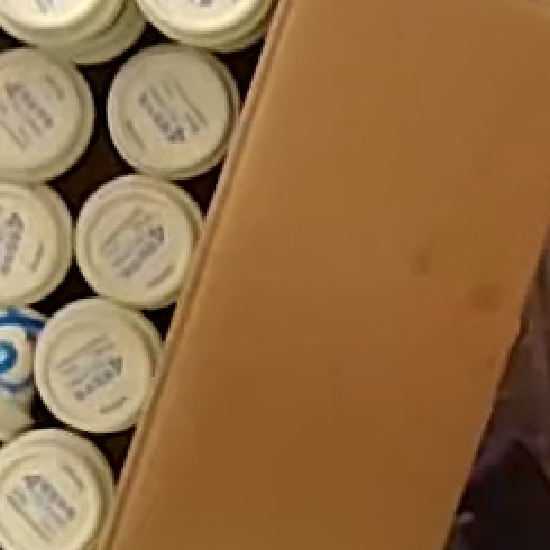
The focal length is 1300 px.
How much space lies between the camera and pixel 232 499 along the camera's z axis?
2.098ft

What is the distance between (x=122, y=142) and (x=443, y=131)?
0.178 meters

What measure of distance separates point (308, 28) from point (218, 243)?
11.0cm

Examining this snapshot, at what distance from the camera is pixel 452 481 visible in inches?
25.37

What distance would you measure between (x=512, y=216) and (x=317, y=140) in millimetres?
100

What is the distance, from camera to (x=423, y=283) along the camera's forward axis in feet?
2.072

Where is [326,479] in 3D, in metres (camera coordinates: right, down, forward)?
(0.025, 0.098, 0.644)

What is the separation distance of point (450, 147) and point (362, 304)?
86 mm

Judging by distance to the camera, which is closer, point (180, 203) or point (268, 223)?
point (268, 223)

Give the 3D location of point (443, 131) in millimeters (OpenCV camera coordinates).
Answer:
(79, -68, 614)

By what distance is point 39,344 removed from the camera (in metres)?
0.713

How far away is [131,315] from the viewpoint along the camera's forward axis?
0.699 m

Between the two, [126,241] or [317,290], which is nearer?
[317,290]

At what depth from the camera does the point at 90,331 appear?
0.704 metres

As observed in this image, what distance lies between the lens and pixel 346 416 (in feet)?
2.105

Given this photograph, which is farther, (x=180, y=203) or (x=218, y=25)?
(x=180, y=203)

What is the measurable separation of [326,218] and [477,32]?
112 millimetres

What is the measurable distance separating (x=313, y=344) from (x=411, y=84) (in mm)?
134

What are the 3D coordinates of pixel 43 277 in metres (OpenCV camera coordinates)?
(-0.125, 0.001, 0.707)

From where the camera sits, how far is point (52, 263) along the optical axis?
2.316 feet

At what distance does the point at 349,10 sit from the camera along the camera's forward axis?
596mm
